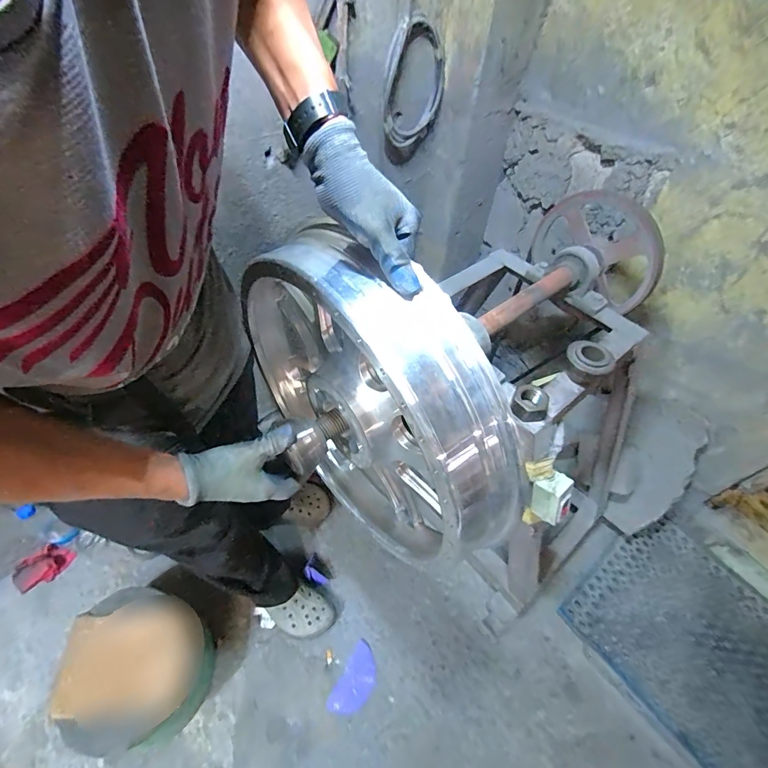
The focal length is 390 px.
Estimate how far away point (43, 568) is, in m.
0.951
